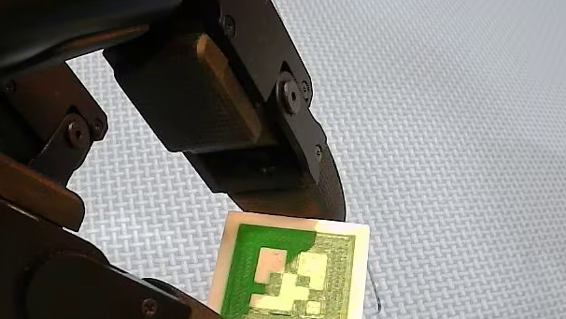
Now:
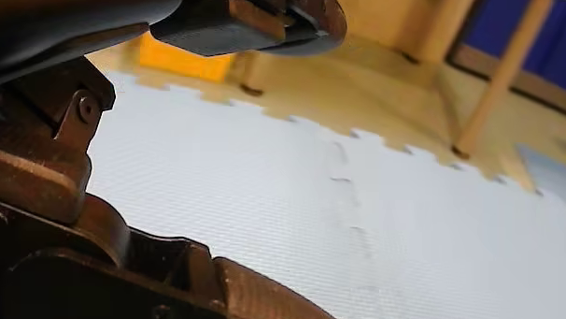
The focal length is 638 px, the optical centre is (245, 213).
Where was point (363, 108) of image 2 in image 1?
out of view
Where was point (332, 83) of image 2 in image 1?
out of view
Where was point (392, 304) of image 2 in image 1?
[301, 8]
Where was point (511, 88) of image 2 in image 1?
out of view
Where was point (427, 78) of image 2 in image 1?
out of view
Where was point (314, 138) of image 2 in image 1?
out of view
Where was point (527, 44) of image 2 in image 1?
out of view
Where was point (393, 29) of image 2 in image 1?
out of view
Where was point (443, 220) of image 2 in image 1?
out of view
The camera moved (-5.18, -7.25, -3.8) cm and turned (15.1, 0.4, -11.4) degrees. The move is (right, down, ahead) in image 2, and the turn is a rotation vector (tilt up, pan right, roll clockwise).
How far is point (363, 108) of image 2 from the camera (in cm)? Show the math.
Same point in image 1: out of view, so can't triangulate
Depth by eye ~ 181.5 cm
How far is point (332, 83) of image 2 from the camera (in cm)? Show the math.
Same point in image 1: out of view, so can't triangulate
Depth by eye ~ 188.1 cm
